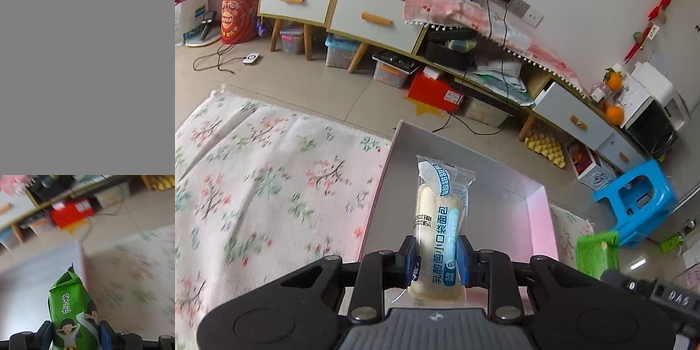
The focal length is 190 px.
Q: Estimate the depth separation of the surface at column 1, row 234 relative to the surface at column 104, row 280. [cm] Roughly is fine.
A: 78 cm
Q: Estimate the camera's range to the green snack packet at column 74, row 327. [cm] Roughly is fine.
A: 11 cm
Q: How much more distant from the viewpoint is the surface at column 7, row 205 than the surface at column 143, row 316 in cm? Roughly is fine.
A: 67 cm
